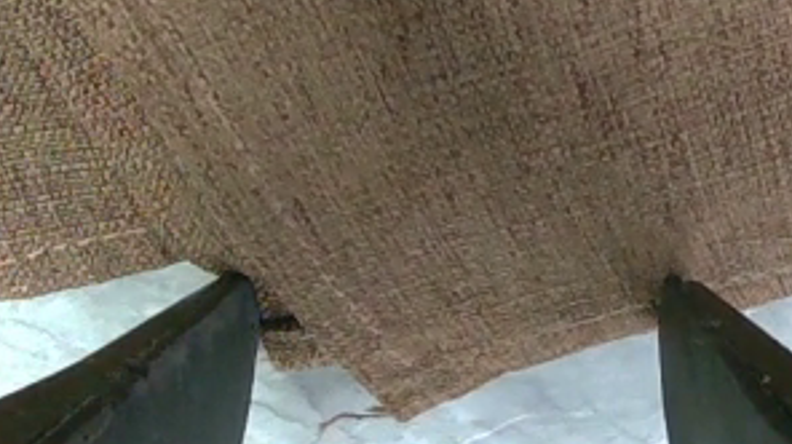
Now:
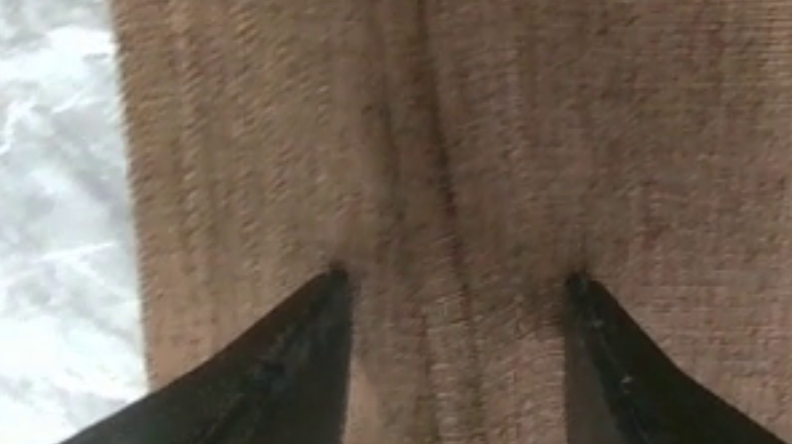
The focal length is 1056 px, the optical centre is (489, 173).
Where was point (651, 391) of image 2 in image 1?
on the gripper
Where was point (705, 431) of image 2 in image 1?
on the gripper
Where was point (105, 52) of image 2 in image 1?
out of view
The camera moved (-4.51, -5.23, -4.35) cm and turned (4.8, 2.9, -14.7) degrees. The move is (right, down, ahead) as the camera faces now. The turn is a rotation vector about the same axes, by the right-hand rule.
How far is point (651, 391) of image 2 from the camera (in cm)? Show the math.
Same point in image 1: it moves with the camera, so can't triangulate
Depth by eye ≈ 10.0 cm
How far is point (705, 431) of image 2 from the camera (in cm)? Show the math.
Same point in image 1: it moves with the camera, so can't triangulate
Depth by eye ≈ 9.0 cm
